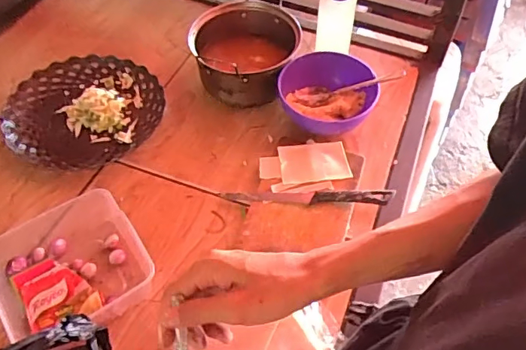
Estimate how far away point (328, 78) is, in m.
0.72
